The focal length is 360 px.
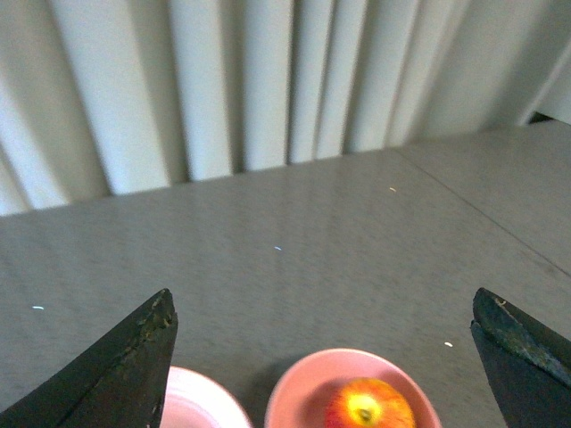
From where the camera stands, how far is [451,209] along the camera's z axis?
0.606 metres

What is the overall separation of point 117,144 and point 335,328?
1.328 feet

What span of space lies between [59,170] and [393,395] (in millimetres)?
531

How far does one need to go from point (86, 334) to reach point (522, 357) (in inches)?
15.95

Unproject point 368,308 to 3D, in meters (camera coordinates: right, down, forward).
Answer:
(0.099, 0.107, 0.426)

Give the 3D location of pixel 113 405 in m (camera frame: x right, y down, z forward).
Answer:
(-0.034, 0.037, 0.070)

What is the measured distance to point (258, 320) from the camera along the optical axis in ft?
1.324

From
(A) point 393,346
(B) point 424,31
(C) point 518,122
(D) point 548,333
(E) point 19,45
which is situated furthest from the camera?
(C) point 518,122

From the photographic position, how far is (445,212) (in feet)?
1.968

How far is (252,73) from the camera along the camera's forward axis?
0.537 meters

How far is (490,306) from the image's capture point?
0.294 ft

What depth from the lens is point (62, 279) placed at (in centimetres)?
43.2

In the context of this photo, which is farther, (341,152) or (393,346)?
(341,152)

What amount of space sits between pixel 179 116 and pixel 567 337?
60.1cm

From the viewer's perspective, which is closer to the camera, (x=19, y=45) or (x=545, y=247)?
(x=19, y=45)

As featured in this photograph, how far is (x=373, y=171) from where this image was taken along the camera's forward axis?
0.695 m

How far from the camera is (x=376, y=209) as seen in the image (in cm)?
59.1

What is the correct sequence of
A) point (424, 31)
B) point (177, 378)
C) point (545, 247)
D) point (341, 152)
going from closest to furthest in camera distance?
point (177, 378)
point (545, 247)
point (424, 31)
point (341, 152)

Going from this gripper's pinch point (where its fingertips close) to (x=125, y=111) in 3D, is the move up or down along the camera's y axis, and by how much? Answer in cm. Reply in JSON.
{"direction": "up", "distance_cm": 17.2}

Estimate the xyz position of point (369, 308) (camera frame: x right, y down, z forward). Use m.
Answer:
(0.101, 0.107, 0.426)

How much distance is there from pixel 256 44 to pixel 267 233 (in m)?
0.273

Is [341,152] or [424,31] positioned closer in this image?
[424,31]

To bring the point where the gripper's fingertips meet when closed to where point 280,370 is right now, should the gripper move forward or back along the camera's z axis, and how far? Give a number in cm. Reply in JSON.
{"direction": "forward", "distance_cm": 25.5}

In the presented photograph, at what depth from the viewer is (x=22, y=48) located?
42.4cm

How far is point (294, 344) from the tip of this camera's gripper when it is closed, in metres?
0.301

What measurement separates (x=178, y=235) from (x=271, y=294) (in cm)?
17.0

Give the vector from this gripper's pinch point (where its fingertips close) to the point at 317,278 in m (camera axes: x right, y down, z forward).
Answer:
(0.033, 0.056, 0.360)
